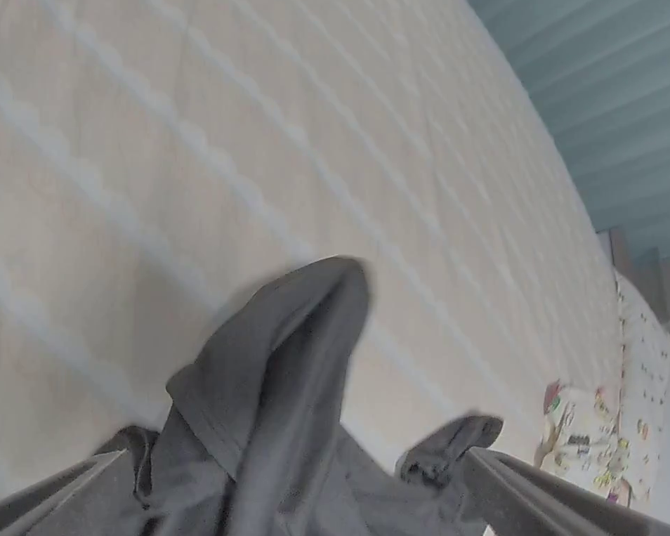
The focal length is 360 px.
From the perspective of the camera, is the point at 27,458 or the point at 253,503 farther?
the point at 253,503

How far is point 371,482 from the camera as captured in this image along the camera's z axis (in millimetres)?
258

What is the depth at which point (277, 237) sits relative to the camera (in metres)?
0.26

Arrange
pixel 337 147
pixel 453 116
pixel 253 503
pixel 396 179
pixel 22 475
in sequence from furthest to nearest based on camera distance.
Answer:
pixel 453 116 > pixel 396 179 > pixel 337 147 > pixel 253 503 > pixel 22 475

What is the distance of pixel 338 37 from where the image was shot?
0.38 meters

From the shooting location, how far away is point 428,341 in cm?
35.8

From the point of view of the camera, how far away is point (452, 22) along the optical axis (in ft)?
2.19

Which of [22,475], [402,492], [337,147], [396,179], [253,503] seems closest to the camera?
[22,475]

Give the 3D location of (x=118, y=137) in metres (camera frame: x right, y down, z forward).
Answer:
(-0.135, -0.084, 0.200)

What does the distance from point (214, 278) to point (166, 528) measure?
0.15m

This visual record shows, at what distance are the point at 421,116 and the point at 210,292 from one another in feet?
1.19

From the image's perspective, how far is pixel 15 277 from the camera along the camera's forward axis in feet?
0.48

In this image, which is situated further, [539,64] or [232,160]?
[539,64]

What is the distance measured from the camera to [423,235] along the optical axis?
387 millimetres

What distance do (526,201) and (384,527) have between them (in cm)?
60.8

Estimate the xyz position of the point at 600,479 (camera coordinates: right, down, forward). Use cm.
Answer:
(43.1, 32.7, 46.1)

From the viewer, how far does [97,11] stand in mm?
201

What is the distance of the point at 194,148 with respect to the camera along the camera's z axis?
0.23 m

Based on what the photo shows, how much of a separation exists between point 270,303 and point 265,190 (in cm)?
9.8

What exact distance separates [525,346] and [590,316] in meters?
0.49

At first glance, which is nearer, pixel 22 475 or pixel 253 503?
pixel 22 475

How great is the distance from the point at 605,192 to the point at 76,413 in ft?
5.81

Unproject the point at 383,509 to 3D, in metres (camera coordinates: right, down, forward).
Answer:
(0.043, 0.194, 0.261)
